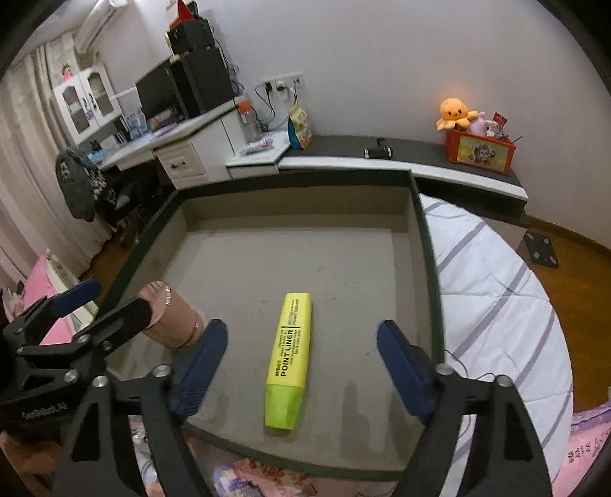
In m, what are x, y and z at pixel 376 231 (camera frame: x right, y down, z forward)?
(0.075, -0.031, 0.227)

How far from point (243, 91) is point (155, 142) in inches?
23.39

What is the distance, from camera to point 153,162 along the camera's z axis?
63.13 inches

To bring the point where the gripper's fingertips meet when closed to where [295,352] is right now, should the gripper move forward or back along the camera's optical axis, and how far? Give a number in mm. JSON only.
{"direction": "forward", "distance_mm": 23}

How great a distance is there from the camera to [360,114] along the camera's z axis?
40.23 inches

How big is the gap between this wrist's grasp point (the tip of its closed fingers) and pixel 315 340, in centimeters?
4.7

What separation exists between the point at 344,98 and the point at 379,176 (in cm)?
109.4

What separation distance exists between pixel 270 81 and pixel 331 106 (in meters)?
0.375

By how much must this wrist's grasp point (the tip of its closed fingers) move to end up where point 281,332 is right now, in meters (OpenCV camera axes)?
(-0.015, 0.014, 0.036)

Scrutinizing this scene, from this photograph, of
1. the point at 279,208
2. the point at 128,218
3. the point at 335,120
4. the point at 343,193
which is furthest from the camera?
the point at 128,218

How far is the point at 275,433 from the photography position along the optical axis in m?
0.129

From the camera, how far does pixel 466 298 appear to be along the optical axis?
0.160 metres

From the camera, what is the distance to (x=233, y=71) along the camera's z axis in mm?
994

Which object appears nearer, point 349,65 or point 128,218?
point 349,65

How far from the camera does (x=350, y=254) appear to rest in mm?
215

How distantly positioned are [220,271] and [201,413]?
14.2cm

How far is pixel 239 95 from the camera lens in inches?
43.39

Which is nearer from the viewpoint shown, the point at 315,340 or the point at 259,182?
the point at 315,340

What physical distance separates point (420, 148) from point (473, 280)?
1.043m

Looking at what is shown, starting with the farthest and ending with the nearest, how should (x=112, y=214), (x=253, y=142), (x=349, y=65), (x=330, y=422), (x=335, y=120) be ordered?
(x=112, y=214) > (x=253, y=142) > (x=335, y=120) > (x=349, y=65) > (x=330, y=422)

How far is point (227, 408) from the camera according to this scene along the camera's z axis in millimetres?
146

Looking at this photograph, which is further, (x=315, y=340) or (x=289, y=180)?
(x=289, y=180)

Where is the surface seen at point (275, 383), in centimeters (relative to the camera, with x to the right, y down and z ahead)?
(-1.7, 7.9, 13.8)

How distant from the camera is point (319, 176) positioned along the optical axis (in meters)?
0.223

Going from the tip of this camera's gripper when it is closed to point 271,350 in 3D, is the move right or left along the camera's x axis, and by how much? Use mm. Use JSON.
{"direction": "left", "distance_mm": 24}

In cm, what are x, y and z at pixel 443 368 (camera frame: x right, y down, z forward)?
(5.2, 3.9, 6.9)

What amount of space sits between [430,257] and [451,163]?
3.289 feet
